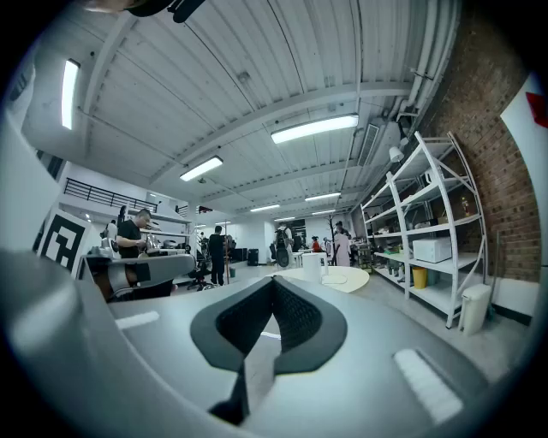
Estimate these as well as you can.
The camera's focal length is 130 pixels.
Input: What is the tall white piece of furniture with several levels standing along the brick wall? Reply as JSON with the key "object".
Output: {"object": "shelving unit"}
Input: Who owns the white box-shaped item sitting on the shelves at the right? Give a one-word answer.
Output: Unknown
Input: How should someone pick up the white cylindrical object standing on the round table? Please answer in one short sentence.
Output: Grip it gently around its sides and keep it upright in case there is something inside.
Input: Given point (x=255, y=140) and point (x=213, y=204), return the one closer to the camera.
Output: Point (x=255, y=140).
